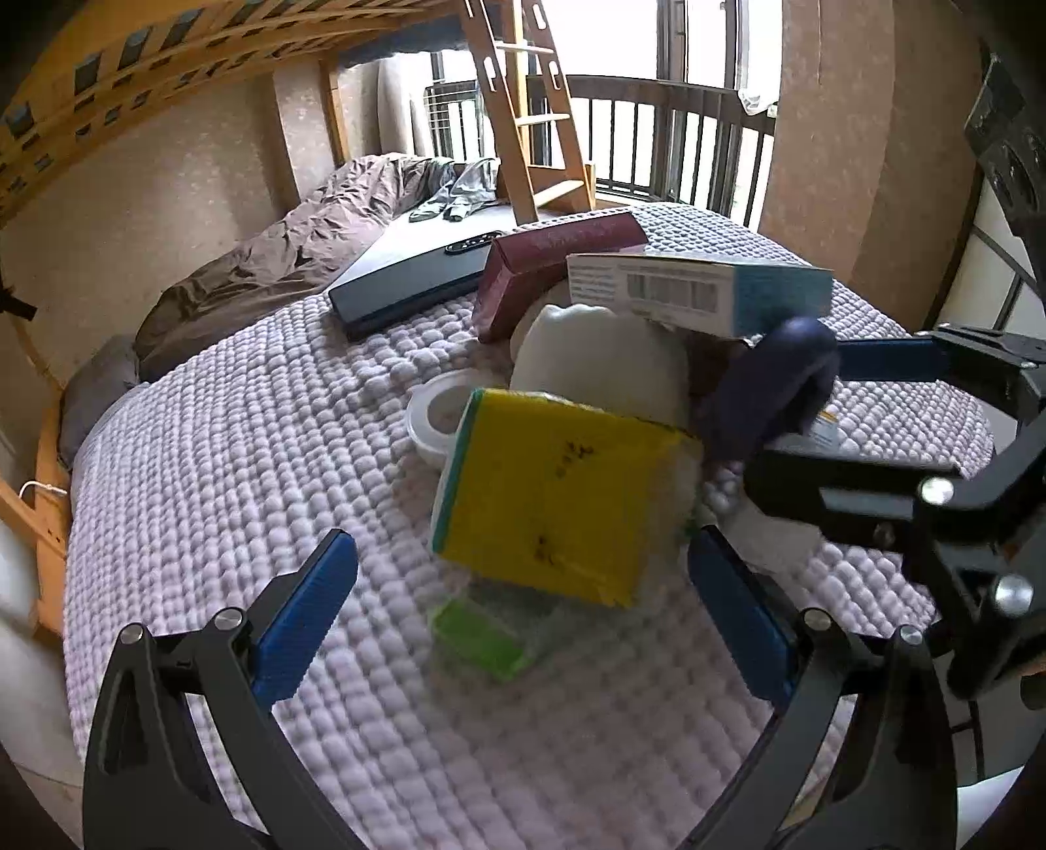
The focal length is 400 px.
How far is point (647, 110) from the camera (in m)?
1.444
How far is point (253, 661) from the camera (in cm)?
5.6
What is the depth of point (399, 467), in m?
0.179
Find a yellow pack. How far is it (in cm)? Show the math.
Pixel: (557, 497)
Edge pixels: (447, 468), (682, 529)
Size in the image = √((682 − 447)² + (529 − 468)²) = 243 px
True size ≈ 7.2 cm
Depth = focal length × true size ÷ size in the image = 400 × 7.2 ÷ 243 = 11.9 cm
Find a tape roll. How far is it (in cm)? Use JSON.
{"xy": [437, 403], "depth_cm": 18.4}
